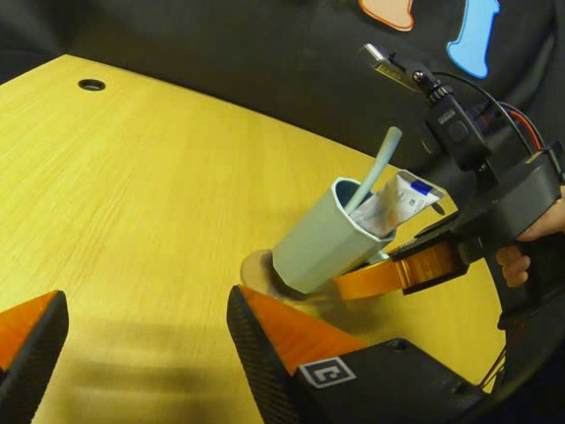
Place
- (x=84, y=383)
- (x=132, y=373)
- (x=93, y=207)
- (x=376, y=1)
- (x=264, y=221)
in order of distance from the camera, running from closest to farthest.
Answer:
1. (x=84, y=383)
2. (x=132, y=373)
3. (x=93, y=207)
4. (x=264, y=221)
5. (x=376, y=1)

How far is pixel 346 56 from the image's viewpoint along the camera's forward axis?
1.924 feet

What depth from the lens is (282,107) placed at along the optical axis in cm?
65.8

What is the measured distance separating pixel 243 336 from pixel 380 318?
303mm

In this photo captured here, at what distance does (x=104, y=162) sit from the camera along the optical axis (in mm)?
333

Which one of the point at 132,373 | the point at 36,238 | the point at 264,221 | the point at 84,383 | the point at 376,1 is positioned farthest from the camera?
the point at 376,1

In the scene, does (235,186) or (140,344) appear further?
(235,186)

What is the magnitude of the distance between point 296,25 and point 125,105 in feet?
1.237

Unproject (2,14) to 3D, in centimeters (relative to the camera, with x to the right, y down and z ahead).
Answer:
(-50.2, -44.3, 31.0)

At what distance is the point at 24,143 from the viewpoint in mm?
277

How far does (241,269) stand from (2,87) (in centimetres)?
49.1

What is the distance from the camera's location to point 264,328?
0.401 ft

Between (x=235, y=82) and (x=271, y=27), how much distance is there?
15.4 cm

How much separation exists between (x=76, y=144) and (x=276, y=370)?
0.381 meters

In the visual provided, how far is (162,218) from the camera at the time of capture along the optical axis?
0.321 m

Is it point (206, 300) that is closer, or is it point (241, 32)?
point (206, 300)

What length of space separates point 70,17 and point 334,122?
635mm

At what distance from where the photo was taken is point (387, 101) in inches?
26.65

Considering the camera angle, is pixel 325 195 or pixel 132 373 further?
pixel 325 195

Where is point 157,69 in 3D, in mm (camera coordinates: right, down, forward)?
(-237, -331, 543)

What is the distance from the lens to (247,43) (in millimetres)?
536

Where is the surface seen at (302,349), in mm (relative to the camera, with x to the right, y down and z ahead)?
(12, 57, 109)

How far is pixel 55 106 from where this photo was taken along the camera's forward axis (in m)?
0.358
